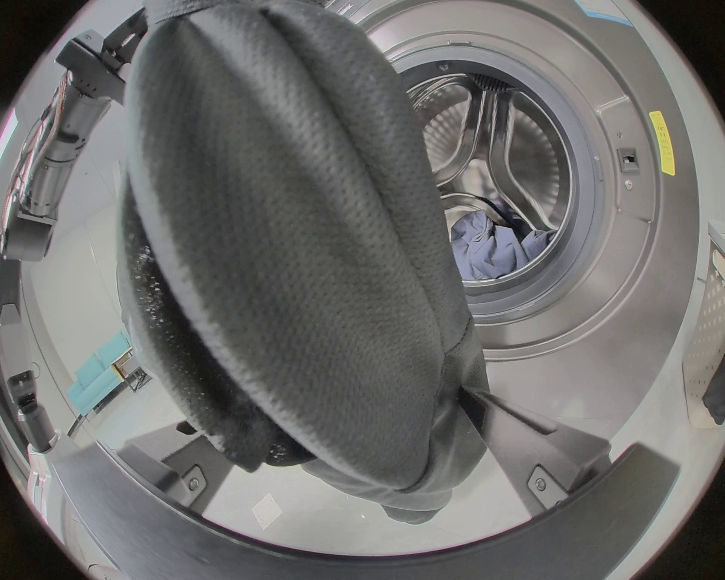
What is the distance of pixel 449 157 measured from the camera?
1.235 ft

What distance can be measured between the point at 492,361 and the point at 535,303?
0.362 ft

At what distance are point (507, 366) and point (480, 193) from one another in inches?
14.26

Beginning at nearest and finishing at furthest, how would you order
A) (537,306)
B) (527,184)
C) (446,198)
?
(537,306) → (527,184) → (446,198)

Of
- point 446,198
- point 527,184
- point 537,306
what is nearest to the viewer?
point 537,306

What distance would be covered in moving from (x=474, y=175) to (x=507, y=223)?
0.130 meters

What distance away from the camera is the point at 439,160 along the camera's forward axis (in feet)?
1.307

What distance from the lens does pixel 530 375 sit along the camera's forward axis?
0.206 metres

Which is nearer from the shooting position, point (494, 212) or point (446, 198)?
point (494, 212)

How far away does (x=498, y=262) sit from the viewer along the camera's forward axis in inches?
11.35

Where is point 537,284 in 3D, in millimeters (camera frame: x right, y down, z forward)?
(186, -6, 165)

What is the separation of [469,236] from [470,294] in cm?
14.6

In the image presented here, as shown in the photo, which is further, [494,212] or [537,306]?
[494,212]

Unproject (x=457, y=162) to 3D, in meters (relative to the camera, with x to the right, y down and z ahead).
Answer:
(0.214, -0.289, 0.370)

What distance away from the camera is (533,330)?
18.7 cm

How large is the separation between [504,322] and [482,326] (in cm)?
3.0

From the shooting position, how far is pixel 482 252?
0.987ft

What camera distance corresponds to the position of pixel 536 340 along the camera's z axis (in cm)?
18.8

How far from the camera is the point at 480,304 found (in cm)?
22.7

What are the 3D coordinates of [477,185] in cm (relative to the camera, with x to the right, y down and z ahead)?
(25.6, -23.4, 37.0)

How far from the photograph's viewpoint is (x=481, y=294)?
259 mm

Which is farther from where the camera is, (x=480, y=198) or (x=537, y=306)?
(x=480, y=198)

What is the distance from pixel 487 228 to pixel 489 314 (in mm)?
190
